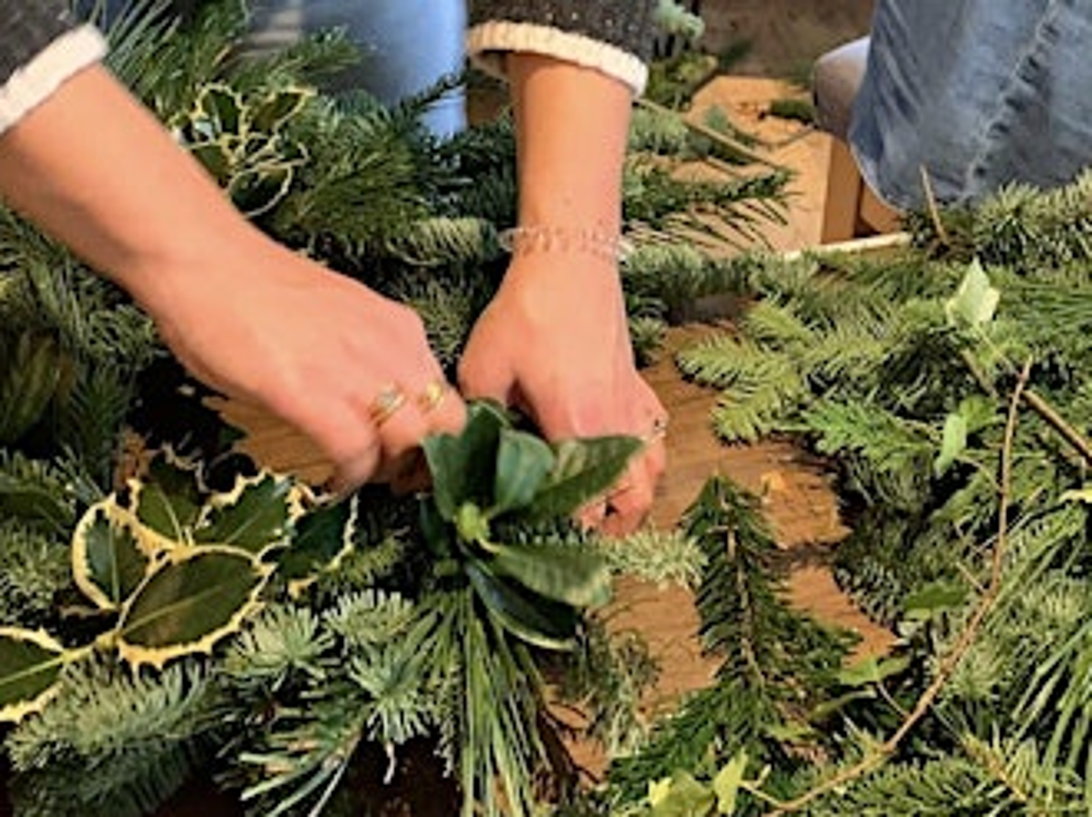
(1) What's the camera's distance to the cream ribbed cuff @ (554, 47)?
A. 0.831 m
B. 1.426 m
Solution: B. 1.426 m
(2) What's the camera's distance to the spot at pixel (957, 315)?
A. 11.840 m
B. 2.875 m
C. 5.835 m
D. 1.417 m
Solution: D. 1.417 m
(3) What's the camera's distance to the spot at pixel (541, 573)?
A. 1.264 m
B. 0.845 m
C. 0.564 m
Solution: A. 1.264 m
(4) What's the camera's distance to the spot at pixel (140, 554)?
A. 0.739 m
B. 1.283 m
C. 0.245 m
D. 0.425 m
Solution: B. 1.283 m
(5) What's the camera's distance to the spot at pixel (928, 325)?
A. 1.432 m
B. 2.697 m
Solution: A. 1.432 m
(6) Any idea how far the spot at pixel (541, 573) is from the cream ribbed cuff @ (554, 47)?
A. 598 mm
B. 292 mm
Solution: B. 292 mm
